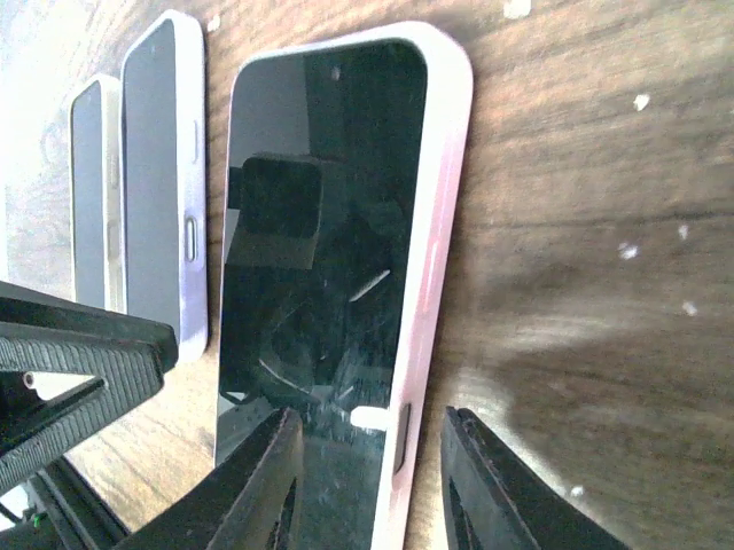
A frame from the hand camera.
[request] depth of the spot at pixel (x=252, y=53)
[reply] Approx. 16.7 centimetres.
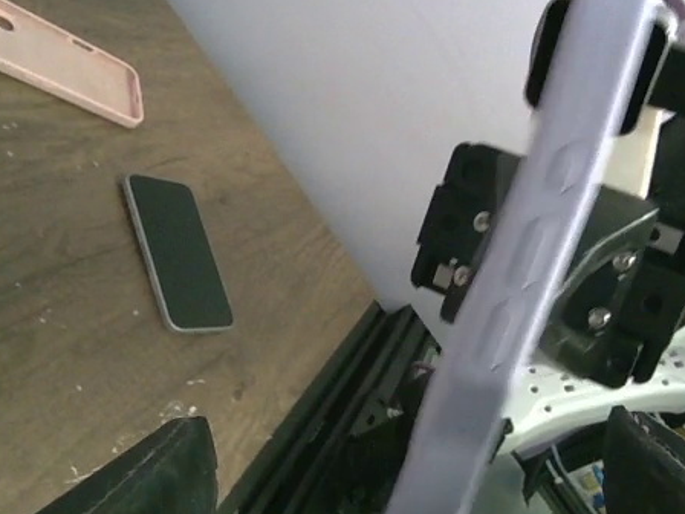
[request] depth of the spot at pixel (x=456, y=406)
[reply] Approx. 9.5 centimetres.
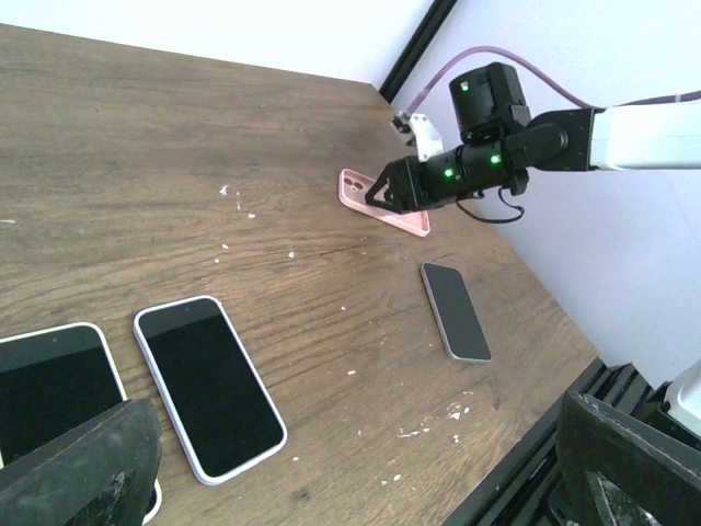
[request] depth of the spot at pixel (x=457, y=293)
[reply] Approx. 59.6 centimetres.
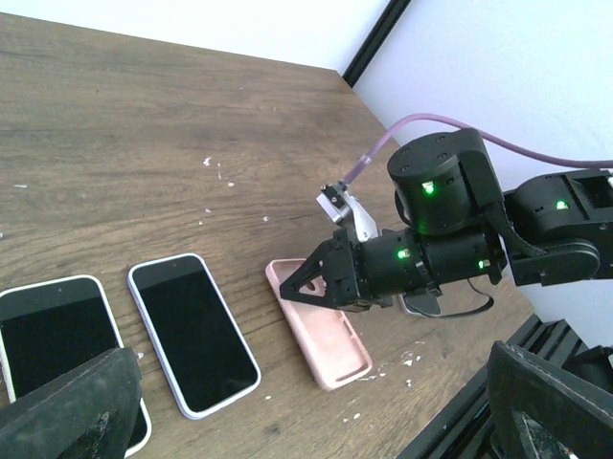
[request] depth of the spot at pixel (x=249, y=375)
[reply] Approx. 34.1 centimetres.
